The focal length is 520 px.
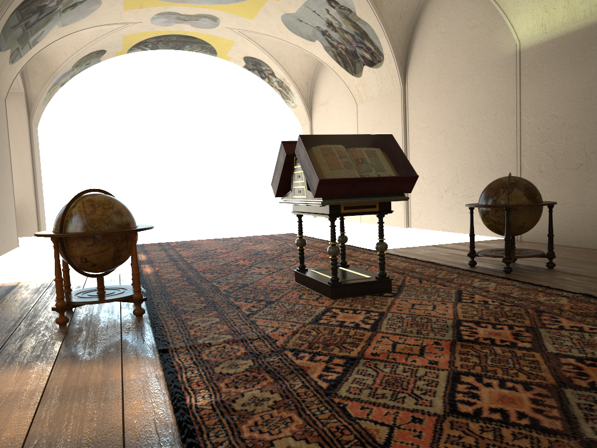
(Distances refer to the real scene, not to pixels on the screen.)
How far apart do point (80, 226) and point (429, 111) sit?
11141 mm

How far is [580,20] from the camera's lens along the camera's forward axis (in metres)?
9.45

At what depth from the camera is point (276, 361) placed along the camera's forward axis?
13.0ft

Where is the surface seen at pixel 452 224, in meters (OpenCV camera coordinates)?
(4.07, -0.27, 13.69)

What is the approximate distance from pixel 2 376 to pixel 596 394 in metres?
4.17

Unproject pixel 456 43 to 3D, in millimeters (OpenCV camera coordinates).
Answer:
(3978, -4794, 12990)

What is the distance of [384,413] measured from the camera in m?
2.97

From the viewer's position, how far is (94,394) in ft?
11.6

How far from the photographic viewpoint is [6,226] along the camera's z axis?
44.7 feet

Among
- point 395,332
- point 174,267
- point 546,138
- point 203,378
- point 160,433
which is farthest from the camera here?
point 546,138

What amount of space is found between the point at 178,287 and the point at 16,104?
49.8 ft

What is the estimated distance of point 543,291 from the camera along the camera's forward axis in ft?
19.7

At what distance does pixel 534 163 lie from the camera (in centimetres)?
1073

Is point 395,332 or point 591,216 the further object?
point 591,216

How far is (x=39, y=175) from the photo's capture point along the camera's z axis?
20179mm

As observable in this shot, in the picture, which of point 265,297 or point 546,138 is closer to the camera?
point 265,297

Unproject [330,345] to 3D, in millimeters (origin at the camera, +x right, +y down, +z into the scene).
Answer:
(271, 926, 4328)

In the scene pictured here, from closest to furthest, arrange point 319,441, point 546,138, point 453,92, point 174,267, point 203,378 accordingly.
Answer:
point 319,441 → point 203,378 → point 174,267 → point 546,138 → point 453,92

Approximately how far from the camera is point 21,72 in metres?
18.3

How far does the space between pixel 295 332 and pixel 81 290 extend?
9.65ft

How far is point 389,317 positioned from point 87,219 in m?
3.32

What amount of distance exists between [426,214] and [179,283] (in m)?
9.13

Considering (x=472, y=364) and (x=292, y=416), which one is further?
(x=472, y=364)
